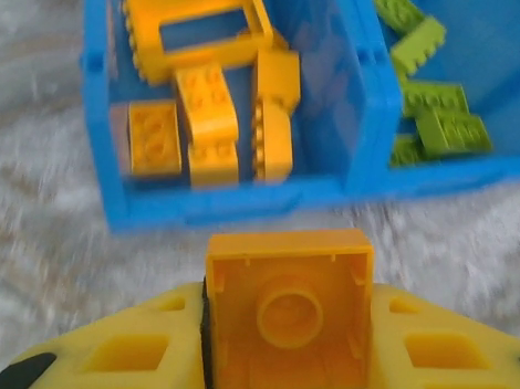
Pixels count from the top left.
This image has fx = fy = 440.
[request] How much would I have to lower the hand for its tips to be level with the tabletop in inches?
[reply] I'd estimate 8.0in.
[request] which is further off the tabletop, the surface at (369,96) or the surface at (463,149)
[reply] It's the surface at (369,96).
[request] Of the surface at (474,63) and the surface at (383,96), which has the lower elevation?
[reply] It's the surface at (474,63).
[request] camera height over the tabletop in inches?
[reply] It's 11.8in up.
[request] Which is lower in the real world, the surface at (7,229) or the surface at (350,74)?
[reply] It's the surface at (7,229).
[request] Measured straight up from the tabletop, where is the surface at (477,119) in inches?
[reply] Its height is 1.0in.
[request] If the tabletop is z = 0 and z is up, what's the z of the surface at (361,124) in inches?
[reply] Its height is 3.9in.
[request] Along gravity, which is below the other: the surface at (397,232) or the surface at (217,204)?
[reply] It's the surface at (397,232).
